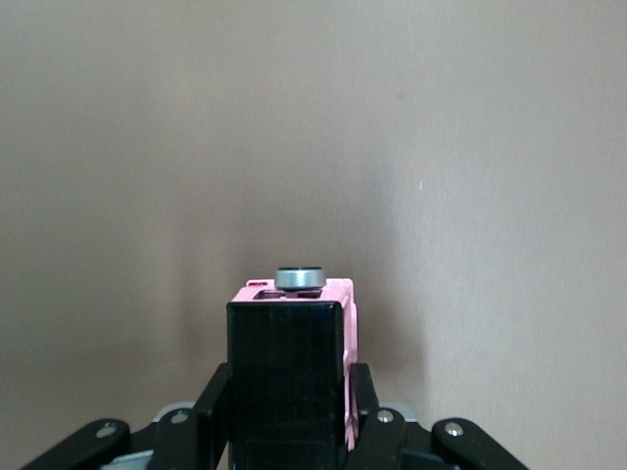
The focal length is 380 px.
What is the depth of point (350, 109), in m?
0.18
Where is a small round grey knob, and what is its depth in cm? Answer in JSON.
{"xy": [288, 278], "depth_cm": 14.5}
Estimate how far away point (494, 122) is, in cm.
17.5
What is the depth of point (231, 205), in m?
0.19
